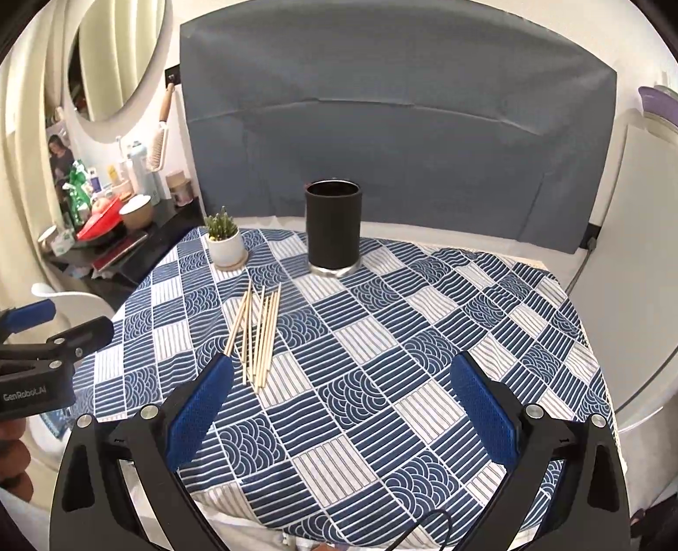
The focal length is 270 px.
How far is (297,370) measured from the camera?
361 millimetres

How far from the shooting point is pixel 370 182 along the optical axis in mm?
618

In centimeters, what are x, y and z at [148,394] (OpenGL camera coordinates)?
(-29.1, -18.0, -30.4)

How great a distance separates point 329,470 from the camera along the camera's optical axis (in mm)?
249

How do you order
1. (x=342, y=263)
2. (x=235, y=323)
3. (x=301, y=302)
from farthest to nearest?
(x=342, y=263) → (x=301, y=302) → (x=235, y=323)

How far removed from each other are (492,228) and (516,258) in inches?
4.15

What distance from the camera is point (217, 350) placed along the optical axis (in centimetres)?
37.8

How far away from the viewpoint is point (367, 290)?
0.493 m

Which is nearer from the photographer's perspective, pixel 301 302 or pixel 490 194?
pixel 301 302

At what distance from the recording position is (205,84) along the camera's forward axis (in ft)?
1.631

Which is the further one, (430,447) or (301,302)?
(301,302)

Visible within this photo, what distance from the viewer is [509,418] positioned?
6.1 centimetres

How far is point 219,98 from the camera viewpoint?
1.707 ft

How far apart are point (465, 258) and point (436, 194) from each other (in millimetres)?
171

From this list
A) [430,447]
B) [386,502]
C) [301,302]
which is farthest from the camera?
[301,302]

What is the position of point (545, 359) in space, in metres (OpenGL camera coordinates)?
(0.364, -0.145, -0.350)

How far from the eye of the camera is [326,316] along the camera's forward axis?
444 millimetres

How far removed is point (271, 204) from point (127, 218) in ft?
1.337

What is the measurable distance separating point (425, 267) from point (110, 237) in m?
0.817

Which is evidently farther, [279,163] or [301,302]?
[279,163]

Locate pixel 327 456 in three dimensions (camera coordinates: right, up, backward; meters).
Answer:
(-0.014, -0.212, -0.263)

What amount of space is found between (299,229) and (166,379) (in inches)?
20.38

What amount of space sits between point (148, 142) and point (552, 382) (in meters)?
1.135
